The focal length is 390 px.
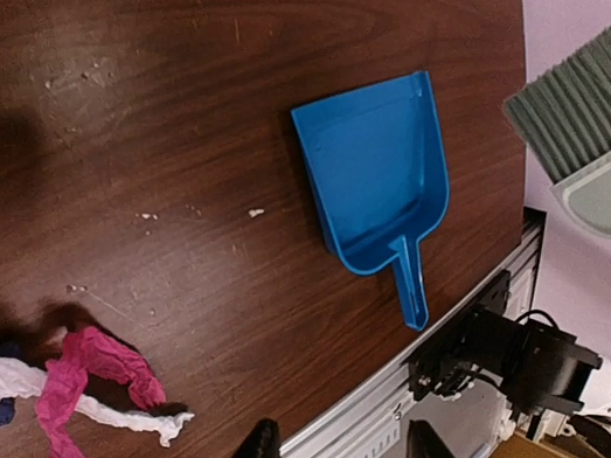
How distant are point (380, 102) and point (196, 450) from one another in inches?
10.21

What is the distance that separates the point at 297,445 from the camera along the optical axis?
0.935 ft

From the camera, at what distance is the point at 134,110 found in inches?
6.30

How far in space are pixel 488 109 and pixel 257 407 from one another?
13.06 inches

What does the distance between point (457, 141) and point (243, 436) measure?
0.952 ft

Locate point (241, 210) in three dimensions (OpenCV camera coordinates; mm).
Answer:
(-34, -10, 207)

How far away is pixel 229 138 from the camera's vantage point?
0.193 m

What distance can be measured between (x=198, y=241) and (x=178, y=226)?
14 millimetres

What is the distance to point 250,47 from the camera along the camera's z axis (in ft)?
0.608

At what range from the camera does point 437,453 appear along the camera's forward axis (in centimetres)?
7.4

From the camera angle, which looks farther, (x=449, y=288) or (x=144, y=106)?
(x=449, y=288)

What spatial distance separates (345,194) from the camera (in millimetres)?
248

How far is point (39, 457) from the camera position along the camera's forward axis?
0.518 ft

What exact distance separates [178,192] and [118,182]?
0.099ft

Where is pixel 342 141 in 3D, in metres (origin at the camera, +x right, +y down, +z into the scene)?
(0.022, -0.053, 0.235)

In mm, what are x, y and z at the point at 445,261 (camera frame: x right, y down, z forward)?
(131, 30, 352)

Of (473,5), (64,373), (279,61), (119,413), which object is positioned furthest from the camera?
(473,5)

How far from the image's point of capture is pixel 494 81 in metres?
0.338

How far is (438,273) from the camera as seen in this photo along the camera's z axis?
1.146ft

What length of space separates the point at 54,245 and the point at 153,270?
2.01 inches

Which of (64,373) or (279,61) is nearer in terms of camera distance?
(64,373)

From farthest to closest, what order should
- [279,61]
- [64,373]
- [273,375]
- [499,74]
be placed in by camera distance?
[499,74], [273,375], [279,61], [64,373]

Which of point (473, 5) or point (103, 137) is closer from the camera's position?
point (103, 137)
